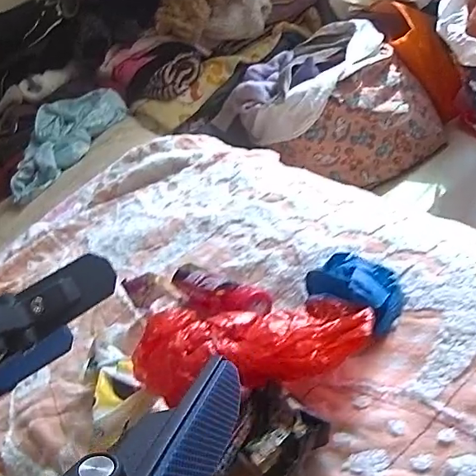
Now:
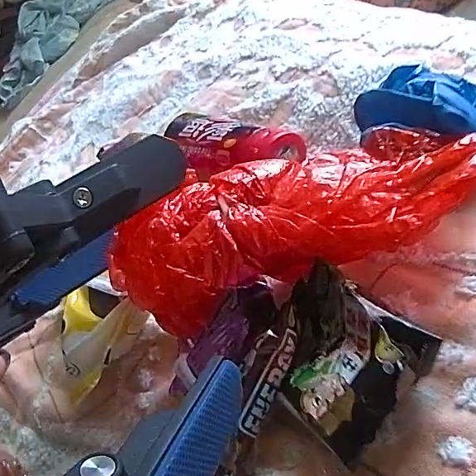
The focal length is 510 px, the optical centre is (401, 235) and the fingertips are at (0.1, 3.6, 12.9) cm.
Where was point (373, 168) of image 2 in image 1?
[307, 325]
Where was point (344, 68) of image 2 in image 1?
[304, 244]
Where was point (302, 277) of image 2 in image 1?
[260, 386]
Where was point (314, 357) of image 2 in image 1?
[262, 434]
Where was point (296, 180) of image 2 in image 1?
[259, 328]
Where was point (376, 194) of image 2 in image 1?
[305, 342]
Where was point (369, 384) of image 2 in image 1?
[288, 445]
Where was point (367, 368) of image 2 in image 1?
[288, 437]
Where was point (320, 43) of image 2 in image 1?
[290, 220]
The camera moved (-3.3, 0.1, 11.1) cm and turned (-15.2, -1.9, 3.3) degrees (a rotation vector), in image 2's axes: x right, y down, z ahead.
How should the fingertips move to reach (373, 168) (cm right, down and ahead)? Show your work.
Match in image 1: (307, 325)
Lens distortion: small
Corrected for the turn = (307, 325) rotated by (15.2, 1.9, -3.3) degrees = (327, 193)
Shift in x = 327 - 373 = -46 px
Pixels from centre = 327 - 401 = -74 px
Depth = (focal length * move right - pixels from centre * move ahead) / shift = (510 * (-3.3) - (-74) * 11.1) / (-46) = (-1683 - (-821.4)) / (-46) = -861.6 / (-46) = 18.7 cm
Right of the camera = (x - centre x) * depth / focal length = (373 - 401) * 18.7 / 510 = -1.0 cm
Down from the camera = (y - centre y) * depth / focal length = (168 - 235) * 18.7 / 510 = -2.5 cm
From the fingertips = (right, down, depth) - fingertips = (-1.0, -2.5, 18.7) - (0.1, 3.6, 12.9) = (-1.1, -6.1, 5.8) cm
Between the fingers? no
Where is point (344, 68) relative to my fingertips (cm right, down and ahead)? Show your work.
Match in image 1: (304, 244)
Lens distortion: too large to triangulate
Estimated depth ~ 27.5 cm
Right of the camera ~ -3.2 cm
Down from the camera ~ -9.5 cm
From the fingertips = (right, down, depth) - fingertips = (-3.2, -9.5, 27.5) - (0.1, 3.6, 12.9) = (-3.3, -13.1, 14.6) cm
Between the fingers? no
